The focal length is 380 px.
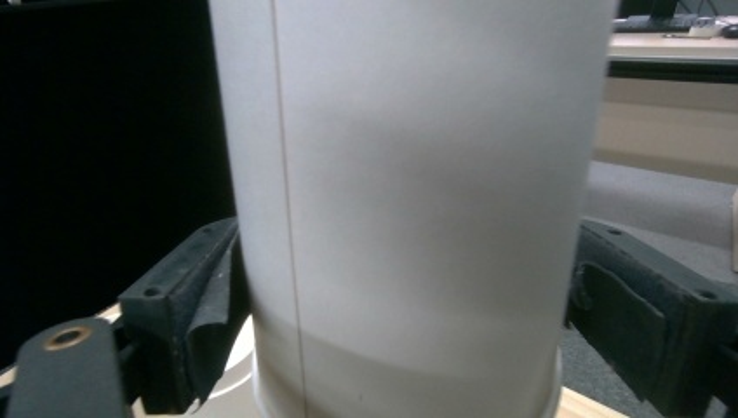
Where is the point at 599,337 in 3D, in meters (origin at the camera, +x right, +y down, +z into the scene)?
(0.049, 0.027, 0.079)

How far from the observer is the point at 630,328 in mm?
72

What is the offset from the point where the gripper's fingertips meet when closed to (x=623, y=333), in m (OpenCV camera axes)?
(0.041, 0.018, -0.039)

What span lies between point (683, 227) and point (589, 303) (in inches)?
72.92

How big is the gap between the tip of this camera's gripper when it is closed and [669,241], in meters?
1.754

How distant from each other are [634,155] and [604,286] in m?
1.518

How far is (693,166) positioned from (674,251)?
0.356 m

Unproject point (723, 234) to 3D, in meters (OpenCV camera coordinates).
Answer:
(1.357, 0.097, 1.437)

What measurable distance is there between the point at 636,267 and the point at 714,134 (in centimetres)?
148.4

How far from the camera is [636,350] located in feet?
0.234

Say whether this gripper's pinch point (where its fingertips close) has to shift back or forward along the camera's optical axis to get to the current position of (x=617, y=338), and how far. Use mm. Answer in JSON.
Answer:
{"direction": "back", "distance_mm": 37}

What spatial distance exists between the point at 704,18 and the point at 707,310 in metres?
1.605

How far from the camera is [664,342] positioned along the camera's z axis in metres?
0.066

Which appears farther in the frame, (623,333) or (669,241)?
(669,241)

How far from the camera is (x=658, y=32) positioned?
1227mm

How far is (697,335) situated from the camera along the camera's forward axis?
0.063 m

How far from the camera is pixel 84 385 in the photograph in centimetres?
5.2

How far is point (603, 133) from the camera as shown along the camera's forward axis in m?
1.332

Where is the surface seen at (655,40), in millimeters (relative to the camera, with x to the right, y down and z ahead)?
(866, -507, 1133)

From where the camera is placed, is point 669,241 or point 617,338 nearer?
point 617,338

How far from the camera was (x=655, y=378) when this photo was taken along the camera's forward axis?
0.068 meters

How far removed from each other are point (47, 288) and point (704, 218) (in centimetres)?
210.5

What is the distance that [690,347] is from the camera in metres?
0.064
